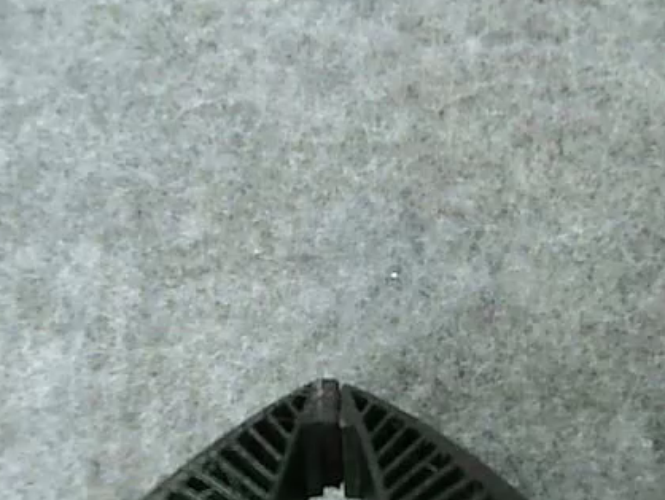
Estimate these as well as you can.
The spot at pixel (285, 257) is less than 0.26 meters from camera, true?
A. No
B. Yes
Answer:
B
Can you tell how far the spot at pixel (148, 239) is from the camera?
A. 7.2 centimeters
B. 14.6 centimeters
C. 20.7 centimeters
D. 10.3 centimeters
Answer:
B
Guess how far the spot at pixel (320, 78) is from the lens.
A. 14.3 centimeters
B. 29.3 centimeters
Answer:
A
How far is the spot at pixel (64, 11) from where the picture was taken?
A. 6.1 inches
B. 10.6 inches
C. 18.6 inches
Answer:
A
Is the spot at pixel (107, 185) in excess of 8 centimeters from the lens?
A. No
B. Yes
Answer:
B
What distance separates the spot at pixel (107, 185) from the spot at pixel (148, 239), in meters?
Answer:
0.014 meters
